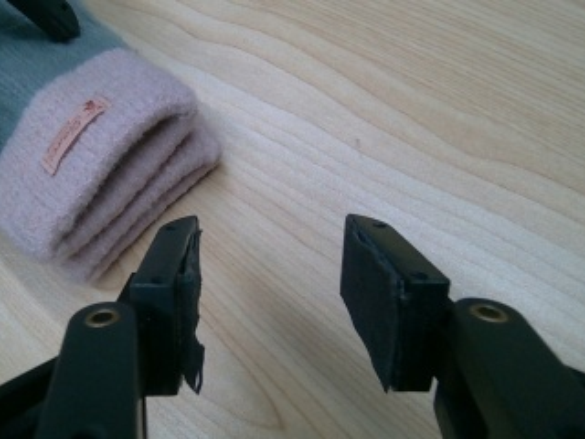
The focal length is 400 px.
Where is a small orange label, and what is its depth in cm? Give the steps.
Position in the image: (92, 108)
Opposite edges: (45, 167), (101, 97)
Size in pixels = √((101 − 45)² + (167 − 97)²) = 90 px
True size ≈ 3.1 cm
Depth = focal length × true size / size in pixels = 400 × 3.1 / 90 = 13.8 cm
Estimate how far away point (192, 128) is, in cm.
15.4
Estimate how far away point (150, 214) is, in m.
0.156
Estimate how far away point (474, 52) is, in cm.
17.0
